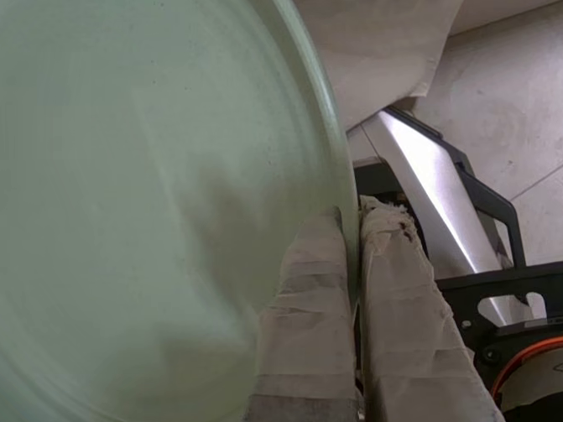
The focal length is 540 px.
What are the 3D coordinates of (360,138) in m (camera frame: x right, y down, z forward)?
(0.119, -0.107, 0.802)

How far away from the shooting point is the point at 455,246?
758mm

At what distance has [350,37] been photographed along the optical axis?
642mm

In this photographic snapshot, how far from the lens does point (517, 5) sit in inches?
33.43

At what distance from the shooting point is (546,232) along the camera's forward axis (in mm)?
974

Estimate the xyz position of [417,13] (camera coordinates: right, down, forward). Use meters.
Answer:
(0.166, -0.238, 0.658)

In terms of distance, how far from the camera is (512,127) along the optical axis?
971 millimetres

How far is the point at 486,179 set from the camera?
100.3cm

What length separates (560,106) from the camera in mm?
933

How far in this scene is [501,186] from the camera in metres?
0.992

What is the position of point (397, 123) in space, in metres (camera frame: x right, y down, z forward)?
(0.172, -0.128, 0.794)

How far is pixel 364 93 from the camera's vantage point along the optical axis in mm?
743
